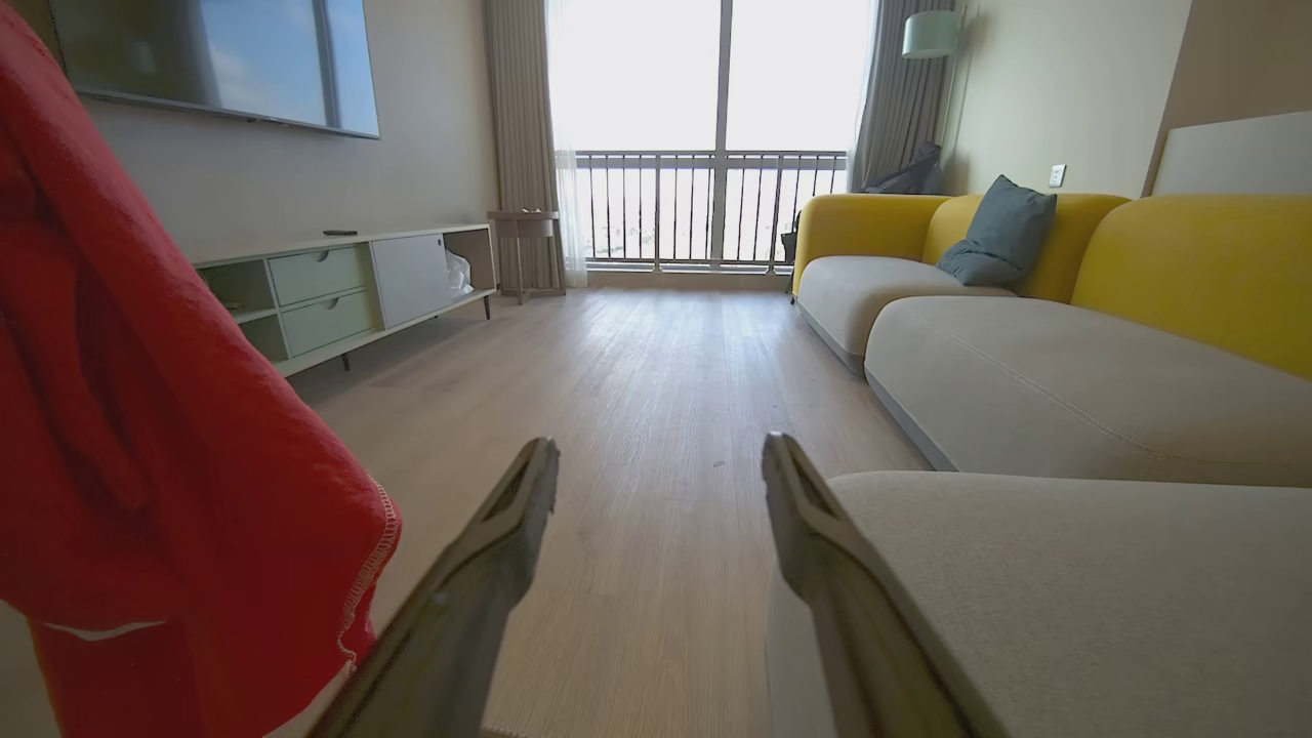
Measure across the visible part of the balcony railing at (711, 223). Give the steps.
Physical span ≈ 80.0 cm
Opposite edges: (711, 152), (711, 265)
Span in pixels = 265 - 152 = 113 px
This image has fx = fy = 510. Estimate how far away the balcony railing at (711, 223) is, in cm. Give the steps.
Depth = focal length * physical span / span in pixels = 510 * 80.0 / 113 = 361.1 cm
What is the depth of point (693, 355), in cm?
209.2
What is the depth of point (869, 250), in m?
2.61
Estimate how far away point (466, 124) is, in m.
3.02
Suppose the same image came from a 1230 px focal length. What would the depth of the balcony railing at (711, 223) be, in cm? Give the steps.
Depth = focal length * physical span / span in pixels = 1230 * 80.0 / 113 = 870.8 cm
